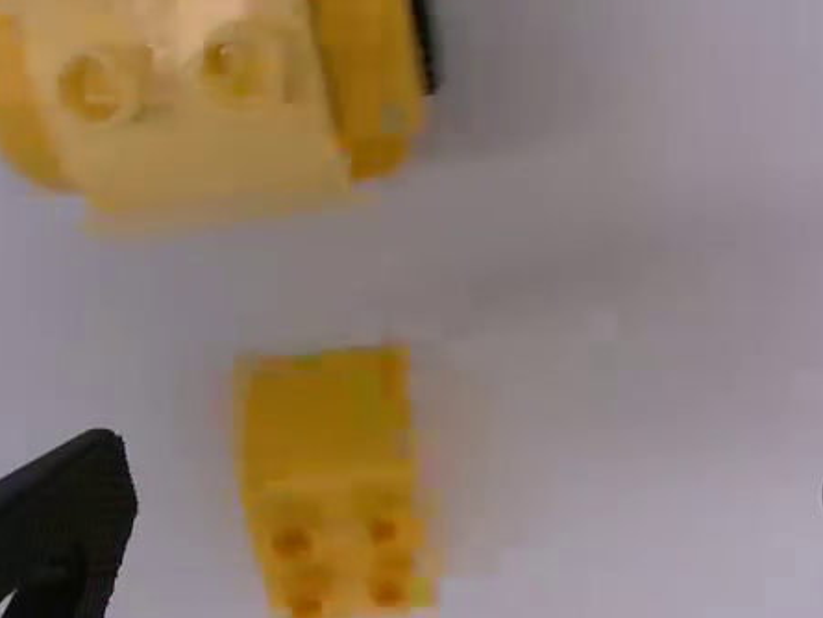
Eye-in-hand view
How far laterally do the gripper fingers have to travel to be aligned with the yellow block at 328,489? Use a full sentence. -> The horizontal offset in the image from the tool tip to the yellow block at 328,489 is 2.4 cm to the left.
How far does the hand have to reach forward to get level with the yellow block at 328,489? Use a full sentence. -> Measured along the approach axis, the fingertips are short of the yellow block at 328,489 by 1.3 cm.
